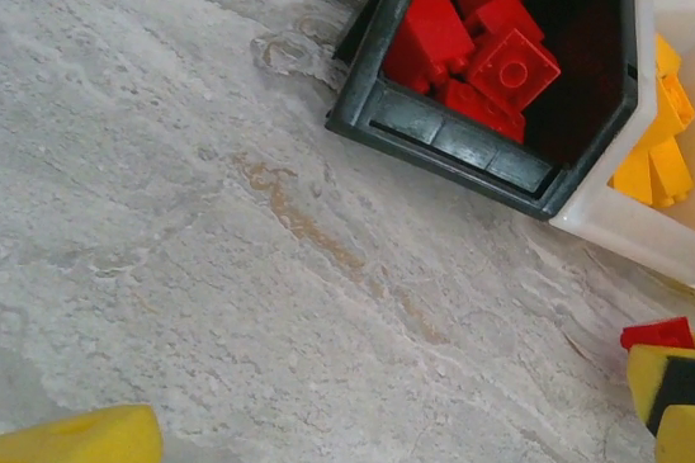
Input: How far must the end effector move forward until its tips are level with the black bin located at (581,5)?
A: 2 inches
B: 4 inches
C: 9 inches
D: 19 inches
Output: C: 9 inches
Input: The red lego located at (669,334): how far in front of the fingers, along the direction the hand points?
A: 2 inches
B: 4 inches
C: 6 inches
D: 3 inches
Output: C: 6 inches
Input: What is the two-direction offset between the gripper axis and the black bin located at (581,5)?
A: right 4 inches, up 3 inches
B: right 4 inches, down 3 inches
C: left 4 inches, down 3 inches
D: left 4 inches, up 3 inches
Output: A: right 4 inches, up 3 inches
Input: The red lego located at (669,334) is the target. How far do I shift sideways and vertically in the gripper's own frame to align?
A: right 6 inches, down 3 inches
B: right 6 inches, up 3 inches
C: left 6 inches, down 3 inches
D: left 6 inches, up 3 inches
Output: A: right 6 inches, down 3 inches
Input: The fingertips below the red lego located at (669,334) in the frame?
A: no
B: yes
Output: B: yes
